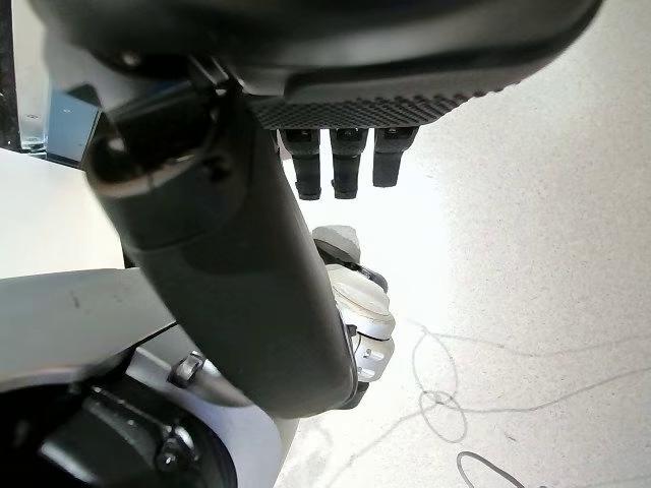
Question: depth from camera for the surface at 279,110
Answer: Roughly 6.5 cm from the viewpoint.

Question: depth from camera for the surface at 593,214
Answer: Roughly 54.1 cm from the viewpoint.

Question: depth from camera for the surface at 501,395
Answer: Roughly 57.8 cm from the viewpoint.

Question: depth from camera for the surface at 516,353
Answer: Roughly 57.2 cm from the viewpoint.

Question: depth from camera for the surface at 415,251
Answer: Roughly 62.0 cm from the viewpoint.

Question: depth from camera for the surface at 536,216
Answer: Roughly 56.5 cm from the viewpoint.

